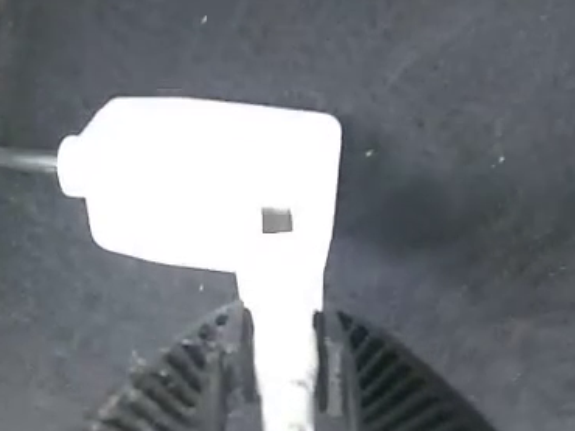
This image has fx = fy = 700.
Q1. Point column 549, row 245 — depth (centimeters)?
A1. 14.9

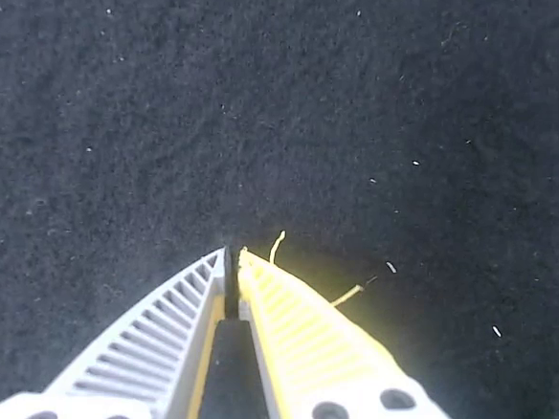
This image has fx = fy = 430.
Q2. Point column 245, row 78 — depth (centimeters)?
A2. 14.4

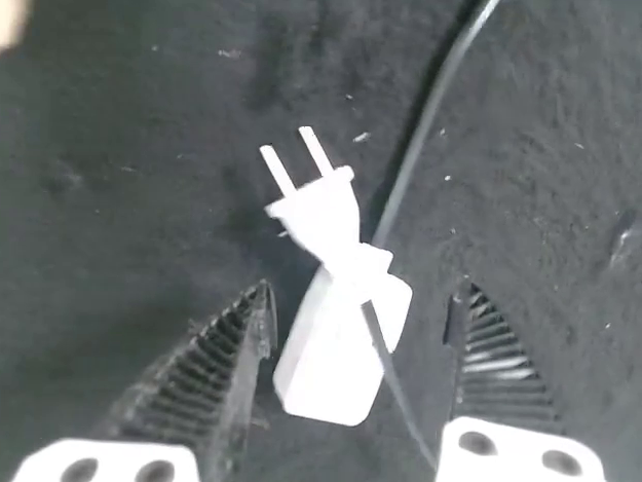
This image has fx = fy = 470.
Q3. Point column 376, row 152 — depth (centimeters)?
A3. 15.3

